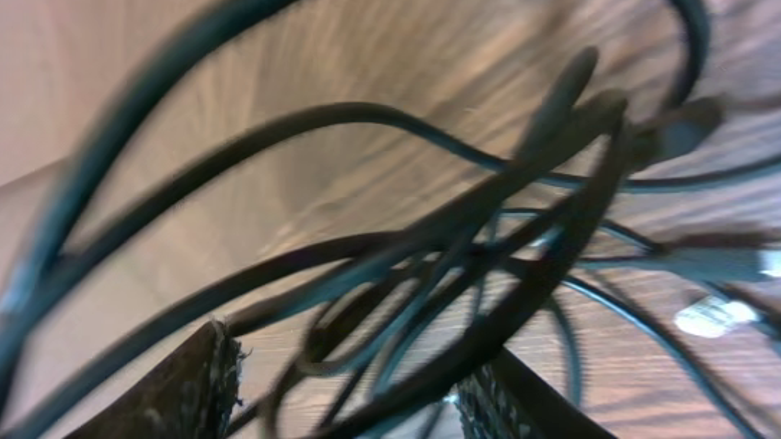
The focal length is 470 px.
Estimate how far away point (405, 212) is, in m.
0.255
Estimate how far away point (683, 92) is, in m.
0.138
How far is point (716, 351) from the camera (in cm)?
17.3
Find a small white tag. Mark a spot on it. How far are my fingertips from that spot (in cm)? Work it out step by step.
Where the fingertips would meet: at (352, 349), depth ≈ 9.5 cm
Small white tag: at (711, 317), depth ≈ 16.7 cm
Forward = object depth - fingertip depth = 16.7 - 9.5 = 7.2 cm
Right of the fingertips ≈ 12.9 cm
Down from the fingertips ≈ 1.6 cm
Straight-line distance = √(forward² + right² + down²) = √(7.2² + 12.9² + 1.6²) = 14.9 cm
